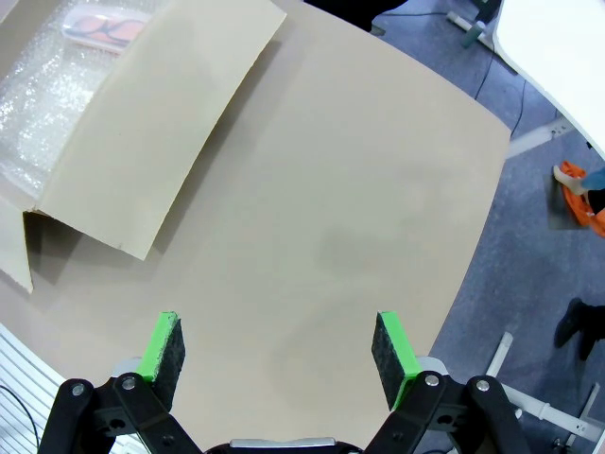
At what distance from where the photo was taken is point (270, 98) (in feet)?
1.282

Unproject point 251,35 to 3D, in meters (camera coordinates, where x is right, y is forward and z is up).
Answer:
(-0.059, 0.349, 0.230)

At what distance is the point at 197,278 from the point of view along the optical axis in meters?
0.364

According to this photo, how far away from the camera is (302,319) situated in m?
0.375

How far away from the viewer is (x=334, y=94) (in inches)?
15.80

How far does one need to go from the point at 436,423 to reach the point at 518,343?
1.635 m

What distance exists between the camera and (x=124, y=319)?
0.350 metres

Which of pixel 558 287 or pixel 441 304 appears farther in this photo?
pixel 558 287

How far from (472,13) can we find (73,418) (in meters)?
2.161

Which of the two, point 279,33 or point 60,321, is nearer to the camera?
point 60,321

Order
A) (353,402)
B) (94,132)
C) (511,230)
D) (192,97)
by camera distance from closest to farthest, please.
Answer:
(94,132), (192,97), (353,402), (511,230)

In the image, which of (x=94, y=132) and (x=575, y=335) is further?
(x=575, y=335)

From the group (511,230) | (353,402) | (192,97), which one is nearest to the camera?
(192,97)

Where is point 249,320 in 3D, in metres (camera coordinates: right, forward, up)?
(-0.060, 0.368, -0.095)

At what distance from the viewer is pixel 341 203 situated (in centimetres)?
39.1

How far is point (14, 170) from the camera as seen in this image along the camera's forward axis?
332 mm

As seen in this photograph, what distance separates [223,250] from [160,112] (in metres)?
0.163

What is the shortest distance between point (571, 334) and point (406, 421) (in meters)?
1.955

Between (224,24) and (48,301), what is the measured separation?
39.2 cm

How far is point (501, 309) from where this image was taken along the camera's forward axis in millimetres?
1322

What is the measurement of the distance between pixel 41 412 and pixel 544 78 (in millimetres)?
984

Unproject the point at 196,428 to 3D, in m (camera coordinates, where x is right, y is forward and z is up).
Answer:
(-0.127, 0.349, -0.232)

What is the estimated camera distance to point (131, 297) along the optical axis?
35.3 cm
